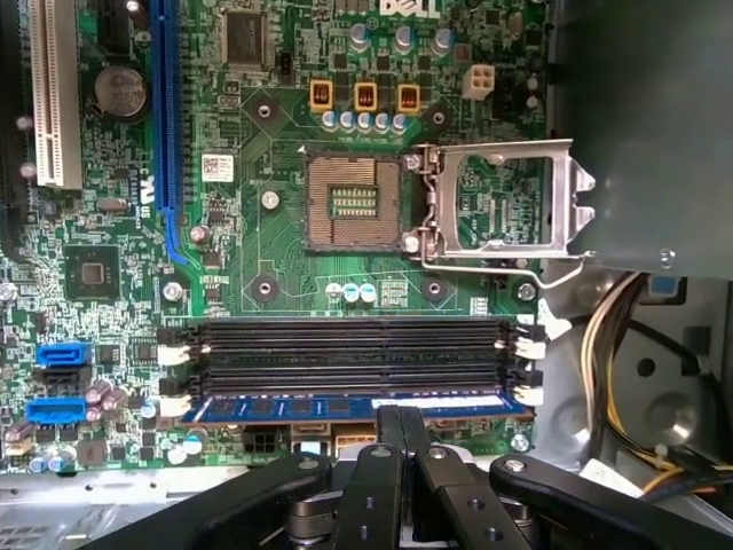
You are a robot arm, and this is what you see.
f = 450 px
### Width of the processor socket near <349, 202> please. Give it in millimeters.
Just about 40 millimeters.

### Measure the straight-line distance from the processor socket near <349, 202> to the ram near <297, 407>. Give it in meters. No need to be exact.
My estimate is 0.09 meters.

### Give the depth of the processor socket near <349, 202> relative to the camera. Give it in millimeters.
The camera is 197 millimeters from the processor socket near <349, 202>.

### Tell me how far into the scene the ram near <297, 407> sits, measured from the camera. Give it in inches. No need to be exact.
It's 7 inches away.

